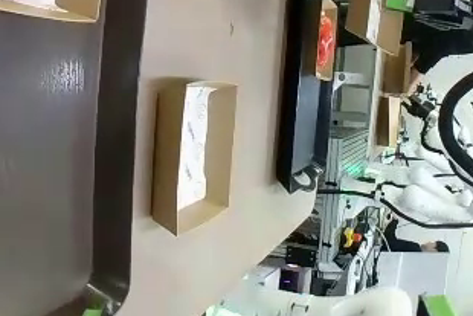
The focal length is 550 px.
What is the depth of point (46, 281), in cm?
37.1
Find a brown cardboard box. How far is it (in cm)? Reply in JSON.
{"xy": [170, 208], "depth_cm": 51.6}
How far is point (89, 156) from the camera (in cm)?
41.1
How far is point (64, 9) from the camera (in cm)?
33.5
